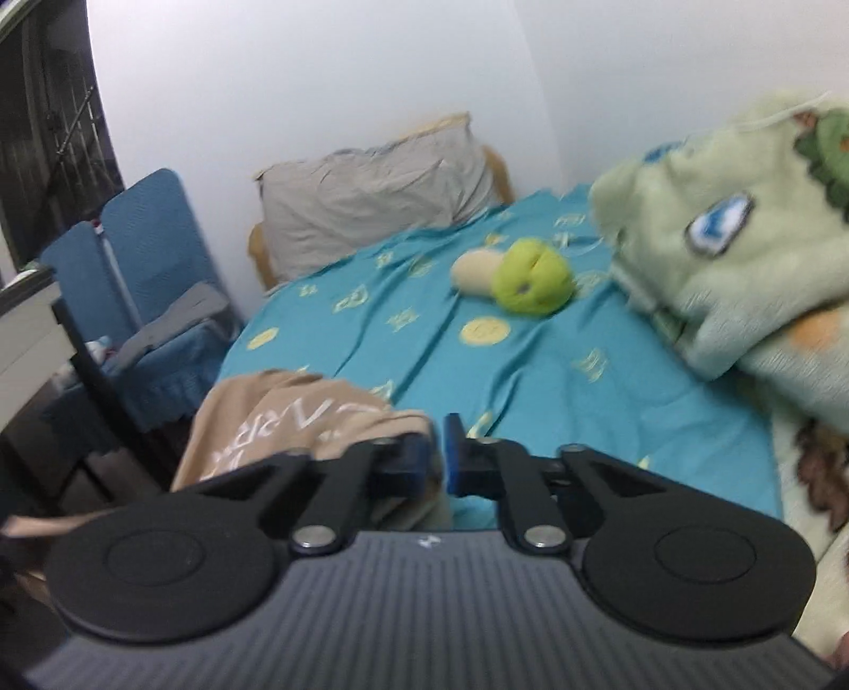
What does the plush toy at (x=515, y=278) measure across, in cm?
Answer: It's about 10.0 centimeters across.
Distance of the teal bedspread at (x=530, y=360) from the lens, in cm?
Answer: Around 44.9 centimeters.
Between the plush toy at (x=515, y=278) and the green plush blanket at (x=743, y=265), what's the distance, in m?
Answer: Close to 0.339 meters.
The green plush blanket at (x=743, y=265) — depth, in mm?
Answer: Roughly 221 millimeters.
